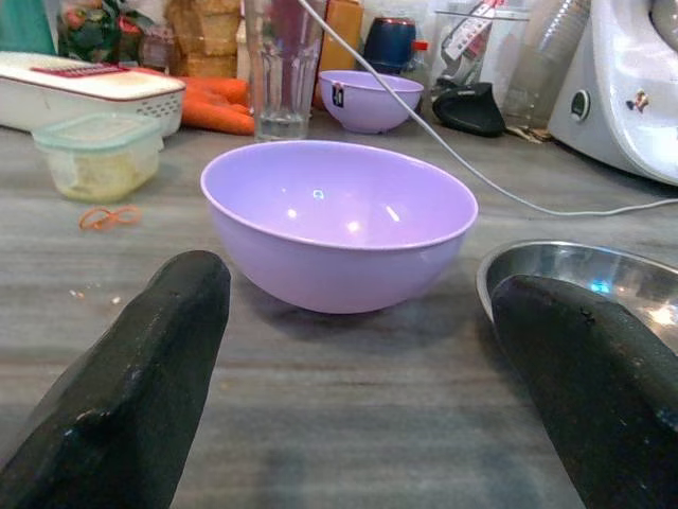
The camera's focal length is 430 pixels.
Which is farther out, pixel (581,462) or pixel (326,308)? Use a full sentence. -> In this photo, of pixel (581,462) and pixel (326,308), the more distant one is pixel (326,308).
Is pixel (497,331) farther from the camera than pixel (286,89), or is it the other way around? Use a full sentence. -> Of pixel (497,331) and pixel (286,89), the more distant from the viewpoint is pixel (286,89).
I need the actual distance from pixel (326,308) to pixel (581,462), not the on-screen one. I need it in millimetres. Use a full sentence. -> The vector from pixel (326,308) to pixel (581,462) has a length of 143mm.
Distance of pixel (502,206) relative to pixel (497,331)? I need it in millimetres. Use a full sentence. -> The distance separating pixel (497,331) and pixel (502,206) is roughly 334mm.
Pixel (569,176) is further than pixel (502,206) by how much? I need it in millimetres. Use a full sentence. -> From the camera, pixel (569,176) is more distant than pixel (502,206) by 112mm.
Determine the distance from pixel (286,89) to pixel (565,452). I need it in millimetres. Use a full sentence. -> The distance of pixel (286,89) from pixel (565,452) is about 442mm.
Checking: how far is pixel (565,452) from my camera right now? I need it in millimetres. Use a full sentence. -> In camera coordinates, pixel (565,452) has a depth of 78mm.
